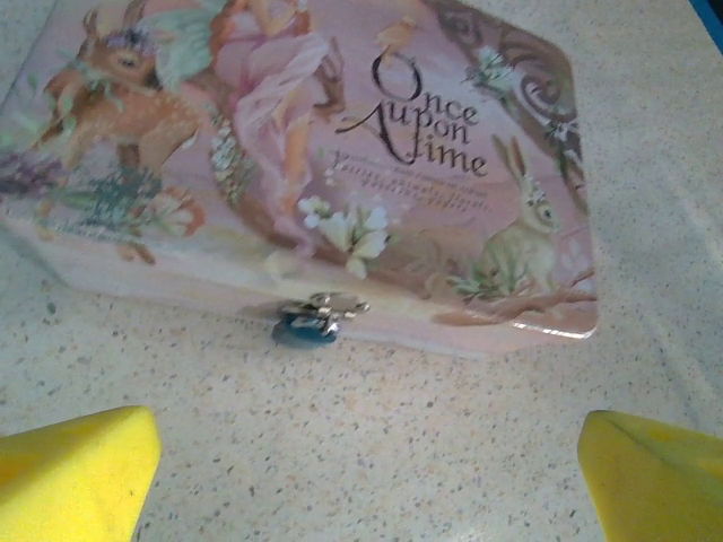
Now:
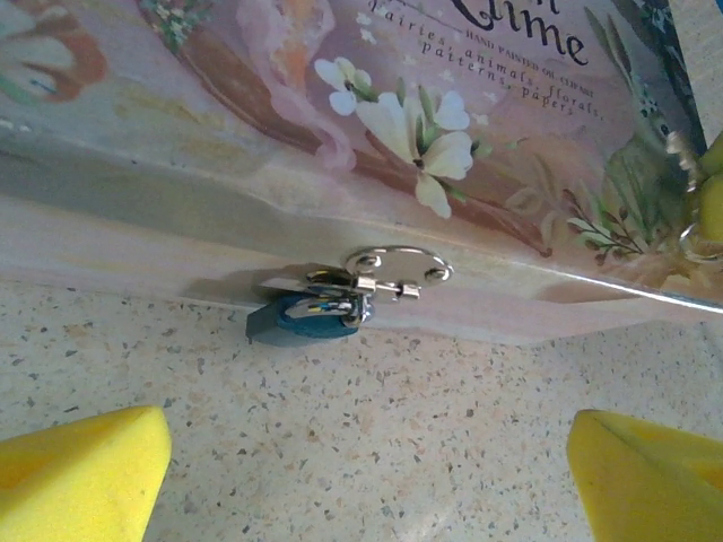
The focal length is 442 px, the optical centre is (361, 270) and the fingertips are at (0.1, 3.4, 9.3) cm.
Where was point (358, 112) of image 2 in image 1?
[319, 225]
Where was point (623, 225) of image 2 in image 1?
[491, 279]
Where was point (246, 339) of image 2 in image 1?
[274, 342]
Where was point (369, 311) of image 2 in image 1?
[336, 326]
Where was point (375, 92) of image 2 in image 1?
[331, 213]
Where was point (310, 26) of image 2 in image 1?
[298, 182]
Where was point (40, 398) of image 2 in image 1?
[157, 368]
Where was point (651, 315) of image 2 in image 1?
[535, 339]
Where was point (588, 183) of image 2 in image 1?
[468, 254]
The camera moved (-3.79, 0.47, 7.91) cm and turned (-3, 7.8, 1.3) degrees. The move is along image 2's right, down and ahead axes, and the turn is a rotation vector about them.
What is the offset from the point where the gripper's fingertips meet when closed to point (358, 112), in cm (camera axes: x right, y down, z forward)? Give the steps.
In image 1: (319, 225)
Lens distortion: small
Without the rotation = (319, 225) rotated by (3, -7.8, -1.3) degrees = (255, 202)
Disparity in x = 255 - 358 = -103 px
Pixels from centre = 255 - 361 = -106 px
Depth = (focal length * move right - pixels from centre * move ahead) / disparity = (442 * (-3.79) - (-106) * 7.91) / (-103) = (-1675.18 - (-838.46)) / (-103) = -836.72 / (-103) = 8.1 cm
Right of the camera = (x - centre x) * depth / focal length = (358 - 361) * 8.1 / 442 = -0.1 cm
Down from the camera = (y - centre y) * depth / focal length = (112 - 270) * 8.1 / 442 = -2.9 cm
Offset = (right, down, depth) - fingertips = (-0.1, -2.9, 8.1) - (0.1, 3.4, 9.3) = (-0.2, -6.3, -1.2) cm
Between the fingers? no
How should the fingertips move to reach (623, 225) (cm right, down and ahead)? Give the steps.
In image 1: (491, 279)
Lens distortion: small
Without the rotation = (491, 279) rotated by (3, -7.8, -1.3) degrees = (428, 254)
Disparity in x = 428 - 623 = -195 px
Pixels from centre = 428 - 361 = 67 px
Depth = (focal length * move right - pixels from centre * move ahead) / disparity = (442 * (-3.79) - 67 * 7.91) / (-195) = (-1675.18 - 529.97) / (-195) = -2205.15 / (-195) = 11.3 cm
Right of the camera = (x - centre x) * depth / focal length = (623 - 361) * 11.3 / 442 = 6.7 cm
Down from the camera = (y - centre y) * depth / focal length = (225 - 270) * 11.3 / 442 = -1.2 cm
Offset = (right, down, depth) - fingertips = (6.7, -1.2, 11.3) - (0.1, 3.4, 9.3) = (6.6, -4.6, 2.0) cm
Between the fingers? no
